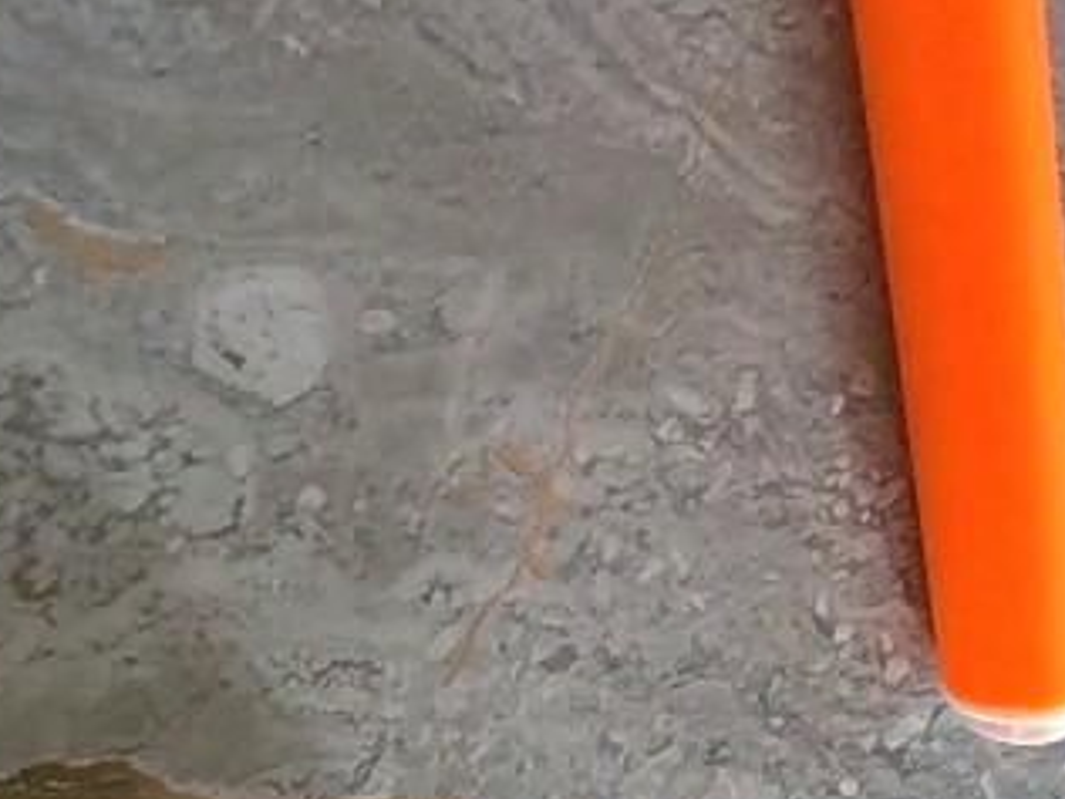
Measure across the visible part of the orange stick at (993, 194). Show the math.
Physical span ≈ 1.6 cm
Endpoints: (877, 210), (1064, 185)
Apparent span = √((1064 - 877)² + (210 - 185)²) = 189 px
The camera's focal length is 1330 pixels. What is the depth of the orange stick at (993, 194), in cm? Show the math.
Distance from the camera = focal length · physical span / apparent span = 1330 · 1.6 / 189 = 11.3 cm
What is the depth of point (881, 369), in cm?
12.8
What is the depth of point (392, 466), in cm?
10.5
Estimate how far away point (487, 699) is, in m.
0.12
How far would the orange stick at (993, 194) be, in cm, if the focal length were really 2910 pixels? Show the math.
Distance from the camera = focal length · physical span / apparent span = 2910 · 1.6 / 189 = 24.6 cm
